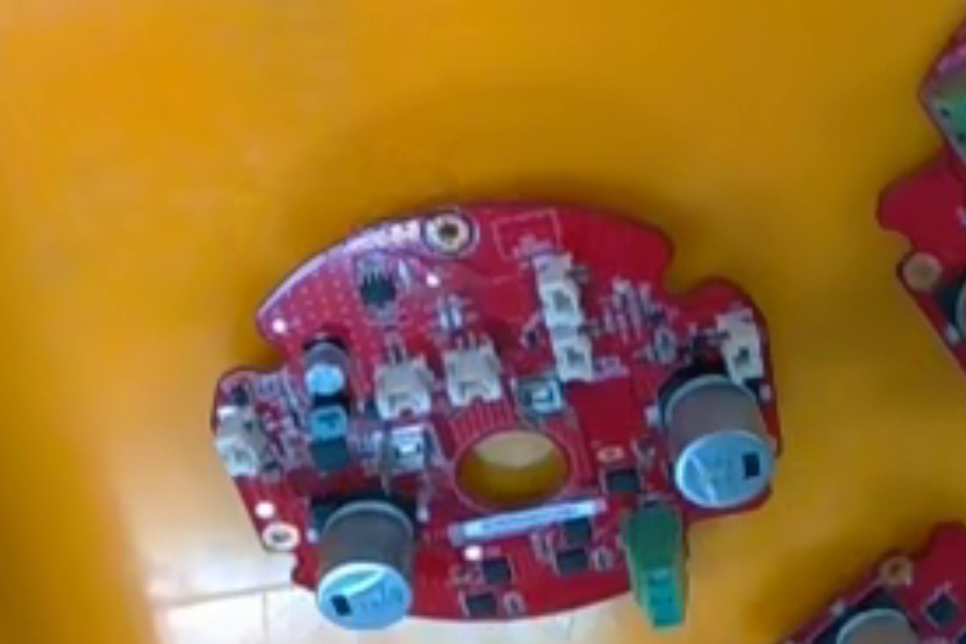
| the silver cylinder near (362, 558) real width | 1.5 cm |
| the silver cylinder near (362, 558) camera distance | 22.2 cm |
